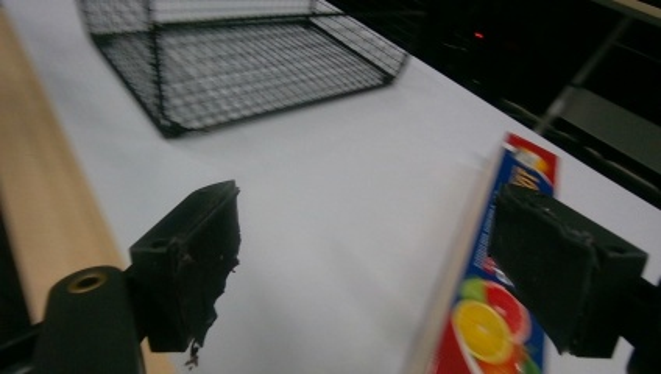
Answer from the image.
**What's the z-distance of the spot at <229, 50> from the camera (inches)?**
The depth of the spot at <229, 50> is 16.9 inches.

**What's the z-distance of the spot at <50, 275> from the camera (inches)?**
The depth of the spot at <50, 275> is 8.2 inches.

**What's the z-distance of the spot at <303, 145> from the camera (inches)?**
The depth of the spot at <303, 145> is 13.0 inches.

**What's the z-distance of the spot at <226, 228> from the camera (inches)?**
The depth of the spot at <226, 228> is 3.2 inches.

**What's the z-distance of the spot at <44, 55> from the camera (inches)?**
The depth of the spot at <44, 55> is 13.3 inches.

